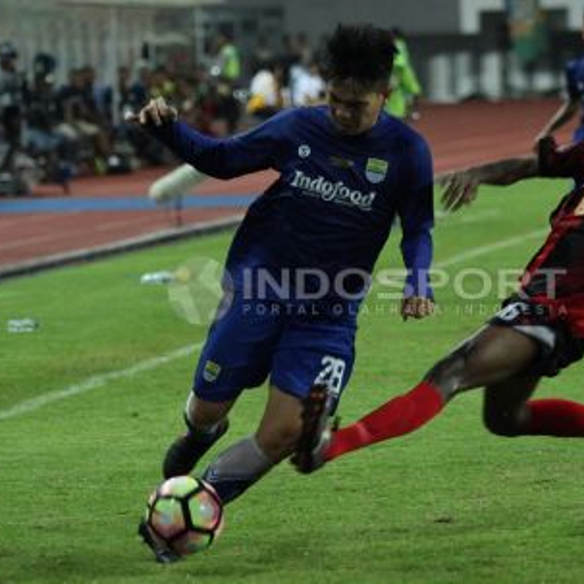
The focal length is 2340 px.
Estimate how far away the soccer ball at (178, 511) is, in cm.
853.9
